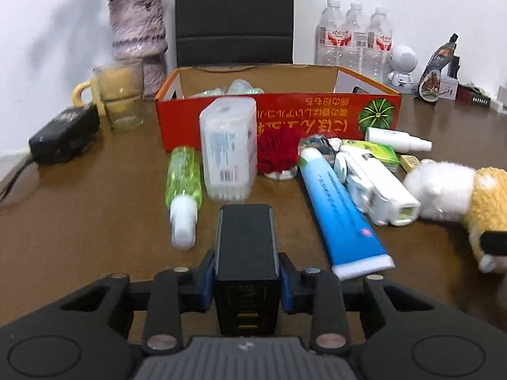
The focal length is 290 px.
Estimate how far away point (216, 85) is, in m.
0.527
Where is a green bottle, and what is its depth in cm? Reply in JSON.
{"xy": [183, 178], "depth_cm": 24.8}
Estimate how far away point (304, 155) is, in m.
0.291
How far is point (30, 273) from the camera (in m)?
0.183
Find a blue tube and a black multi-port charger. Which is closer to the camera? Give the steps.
Blue tube: at (339, 213), depth ≈ 22.6 cm
Black multi-port charger: at (245, 240), depth ≈ 12.8 cm
Comparison: 12.8 < 22.6
Answer: black multi-port charger
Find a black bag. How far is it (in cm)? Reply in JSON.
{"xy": [235, 7], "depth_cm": 52.1}
